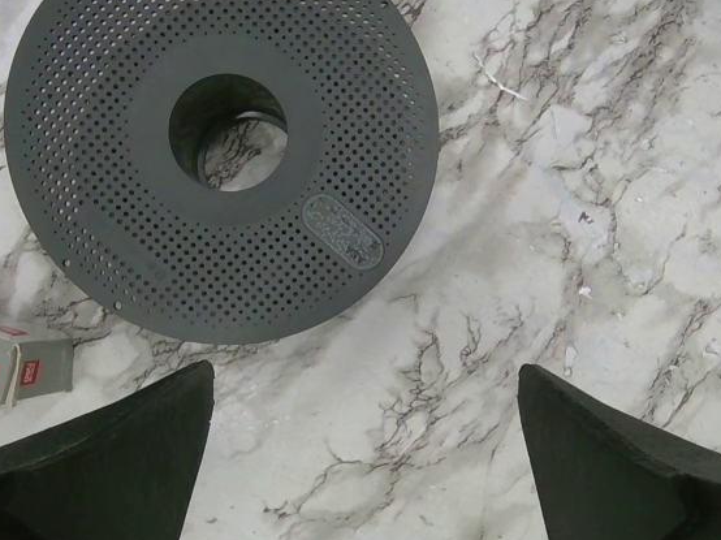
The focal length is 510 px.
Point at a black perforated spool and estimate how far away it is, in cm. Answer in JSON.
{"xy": [199, 263], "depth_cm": 23.8}
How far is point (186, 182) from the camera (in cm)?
23.7
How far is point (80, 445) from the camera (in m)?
0.086
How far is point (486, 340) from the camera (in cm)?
31.7
